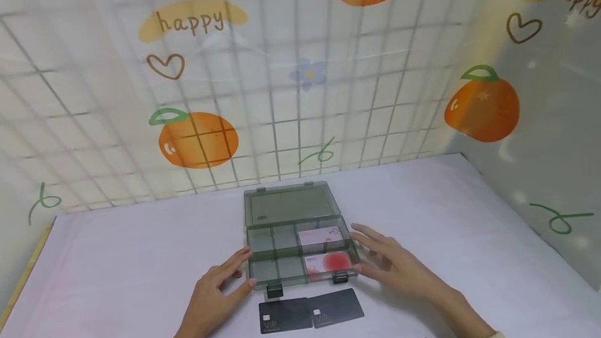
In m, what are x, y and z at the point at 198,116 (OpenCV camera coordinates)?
(-0.193, -0.111, 0.562)

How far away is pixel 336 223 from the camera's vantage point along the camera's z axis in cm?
64.4

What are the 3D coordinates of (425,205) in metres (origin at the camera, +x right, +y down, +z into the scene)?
(0.267, 0.088, 0.671)

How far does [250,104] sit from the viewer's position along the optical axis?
570 mm

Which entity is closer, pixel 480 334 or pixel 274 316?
pixel 480 334

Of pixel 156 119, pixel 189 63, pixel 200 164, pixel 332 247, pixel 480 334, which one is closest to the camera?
pixel 480 334

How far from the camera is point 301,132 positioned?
65.2cm

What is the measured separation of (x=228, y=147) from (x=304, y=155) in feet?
0.581

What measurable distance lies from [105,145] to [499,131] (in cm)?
80.5

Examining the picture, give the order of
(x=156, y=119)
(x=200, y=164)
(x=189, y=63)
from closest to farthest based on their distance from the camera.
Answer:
(x=189, y=63), (x=156, y=119), (x=200, y=164)

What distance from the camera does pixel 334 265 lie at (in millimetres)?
570

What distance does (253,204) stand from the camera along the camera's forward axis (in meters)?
0.684

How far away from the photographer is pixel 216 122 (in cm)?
58.1

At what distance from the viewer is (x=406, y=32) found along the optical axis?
1.783ft

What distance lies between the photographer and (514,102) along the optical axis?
0.634 metres

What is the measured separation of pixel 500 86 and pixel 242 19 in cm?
52.9

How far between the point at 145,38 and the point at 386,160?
23.52 inches

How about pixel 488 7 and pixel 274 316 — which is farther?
pixel 488 7

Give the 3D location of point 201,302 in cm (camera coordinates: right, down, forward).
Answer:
(-15.2, 22.8, 45.3)

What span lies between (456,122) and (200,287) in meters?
0.677

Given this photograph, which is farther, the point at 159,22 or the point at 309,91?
the point at 309,91

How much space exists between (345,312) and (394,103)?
1.510 ft

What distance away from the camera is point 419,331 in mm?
485
